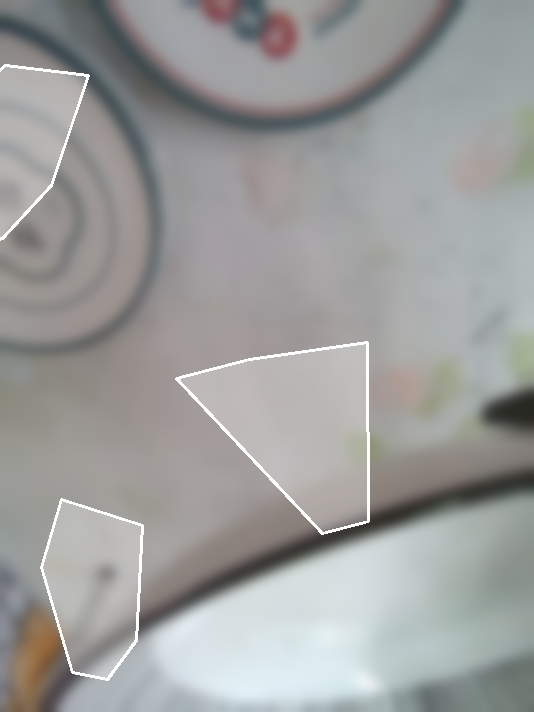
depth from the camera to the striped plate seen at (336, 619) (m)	0.145
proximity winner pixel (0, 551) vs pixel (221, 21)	pixel (221, 21)
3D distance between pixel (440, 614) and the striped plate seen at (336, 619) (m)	0.043
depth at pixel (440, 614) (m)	0.156
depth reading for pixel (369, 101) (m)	0.269
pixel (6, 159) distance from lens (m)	0.293
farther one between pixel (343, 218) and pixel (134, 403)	pixel (134, 403)
